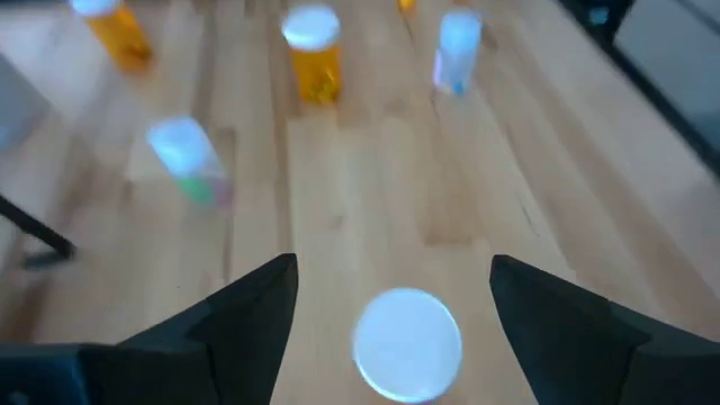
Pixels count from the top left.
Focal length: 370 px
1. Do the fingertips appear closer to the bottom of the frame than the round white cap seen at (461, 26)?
yes
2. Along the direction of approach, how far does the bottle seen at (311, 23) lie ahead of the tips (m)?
0.225 m
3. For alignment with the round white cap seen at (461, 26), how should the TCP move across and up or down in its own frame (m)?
right by 0.068 m, up by 0.092 m
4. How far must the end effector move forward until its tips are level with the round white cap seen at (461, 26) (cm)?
22.6 cm
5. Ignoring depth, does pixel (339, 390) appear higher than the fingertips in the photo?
no
